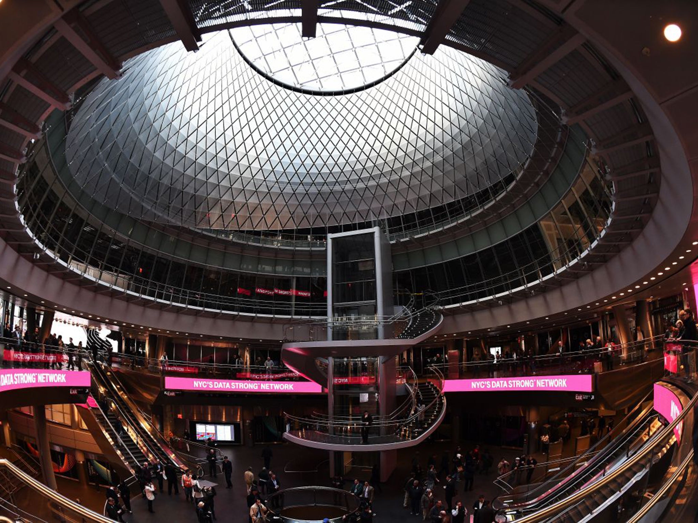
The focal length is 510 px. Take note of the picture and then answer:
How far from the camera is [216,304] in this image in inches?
1916

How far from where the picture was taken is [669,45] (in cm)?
933

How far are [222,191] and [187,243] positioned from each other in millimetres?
7072

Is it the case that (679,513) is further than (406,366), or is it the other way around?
(406,366)

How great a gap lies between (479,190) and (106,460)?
115 ft

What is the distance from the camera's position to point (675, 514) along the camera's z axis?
6.94 metres

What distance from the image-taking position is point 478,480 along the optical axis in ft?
107

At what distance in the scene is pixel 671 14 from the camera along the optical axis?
29.1 ft

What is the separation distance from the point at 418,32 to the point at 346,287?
28.4 meters

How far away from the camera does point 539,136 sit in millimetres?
30938

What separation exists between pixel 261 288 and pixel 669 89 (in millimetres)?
44640

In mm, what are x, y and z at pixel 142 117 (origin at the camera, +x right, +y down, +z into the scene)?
(-15228, -10601, 37562)

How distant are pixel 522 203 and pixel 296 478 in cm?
2627

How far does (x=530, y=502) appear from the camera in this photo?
18312 mm

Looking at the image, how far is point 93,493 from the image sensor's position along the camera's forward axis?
126 feet

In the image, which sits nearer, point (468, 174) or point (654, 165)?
point (654, 165)

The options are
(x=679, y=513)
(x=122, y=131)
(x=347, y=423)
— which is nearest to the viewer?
(x=679, y=513)

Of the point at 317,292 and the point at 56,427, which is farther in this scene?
the point at 317,292

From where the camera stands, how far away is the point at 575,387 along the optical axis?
2869cm

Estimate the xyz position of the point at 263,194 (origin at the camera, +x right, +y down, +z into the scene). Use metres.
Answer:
(-7.69, -6.04, 45.88)

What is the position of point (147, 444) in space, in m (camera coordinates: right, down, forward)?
(-12.37, 11.28, 31.28)

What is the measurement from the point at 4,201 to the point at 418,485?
76.4ft

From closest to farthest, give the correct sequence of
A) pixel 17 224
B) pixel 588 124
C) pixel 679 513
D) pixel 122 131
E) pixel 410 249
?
pixel 679 513 < pixel 588 124 < pixel 17 224 < pixel 122 131 < pixel 410 249
